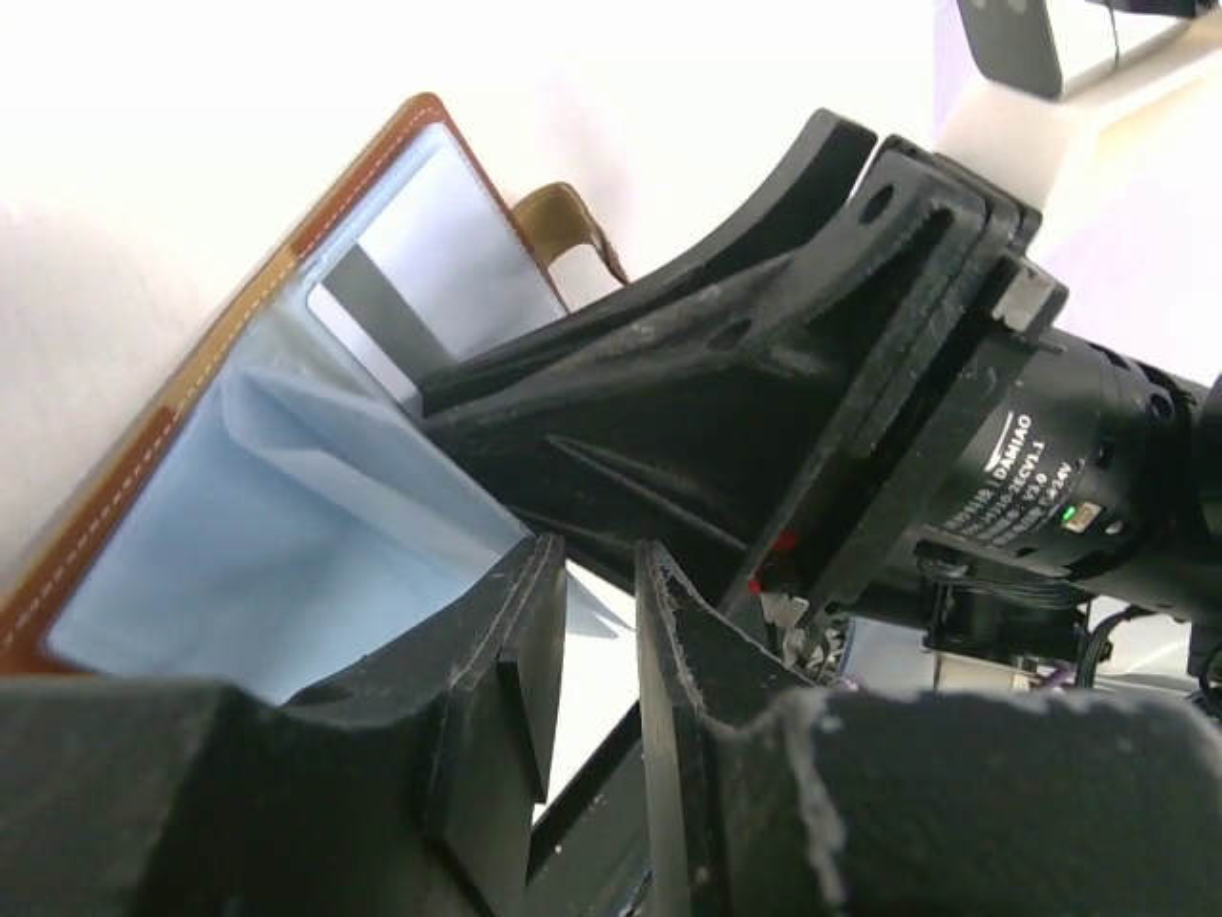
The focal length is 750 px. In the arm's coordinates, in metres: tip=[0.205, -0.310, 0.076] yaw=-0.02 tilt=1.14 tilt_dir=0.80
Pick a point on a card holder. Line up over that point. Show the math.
Card holder: at (273, 526)
Spot straight below the gripper: (423, 512)
Gap right in the picture ≈ -0.030 m
Gap up in the picture ≈ 0.000 m
Picture right, in the arm's axes = (cos(yaw), sin(yaw)) = (cos(-0.02), sin(-0.02)) = (1.000, -0.020)
Picture up, in the arm's axes = (-sin(yaw), cos(yaw)) = (0.020, 1.000)
Move = gap right · picture right + gap up · picture up = -0.030 · (1.000, -0.020) + 0.000 · (0.020, 1.000) = (-0.030, 0.001) m
Target = tip + move = (0.205, -0.310) + (-0.030, 0.001) = (0.175, -0.309) m
Length of the move = √((-0.030)² + 0.001²) = 0.030 m
Lined up to begin with (within 0.02 m)? 0.030 ≥ 0.02, so no
